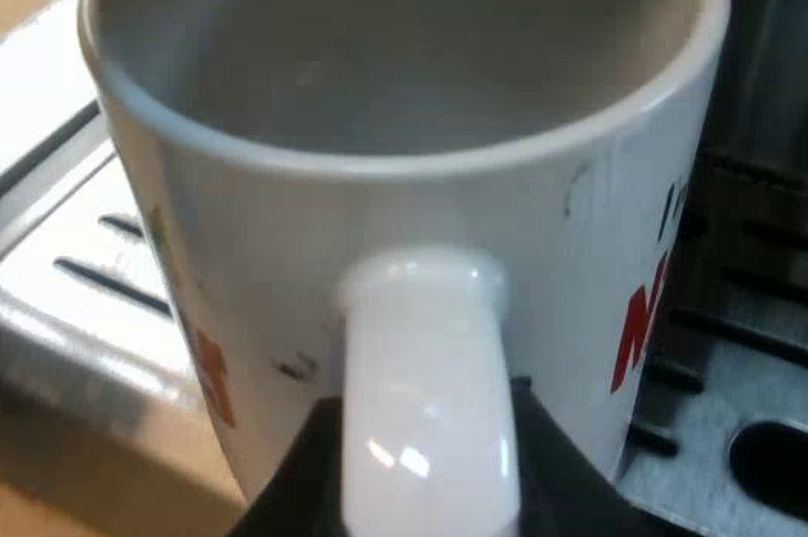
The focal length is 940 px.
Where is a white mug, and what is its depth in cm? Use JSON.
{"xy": [403, 94], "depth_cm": 18.4}
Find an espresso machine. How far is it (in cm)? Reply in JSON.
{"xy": [51, 370], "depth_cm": 21.2}
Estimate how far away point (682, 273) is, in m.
0.224
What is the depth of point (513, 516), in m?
0.085
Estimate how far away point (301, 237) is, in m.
0.109
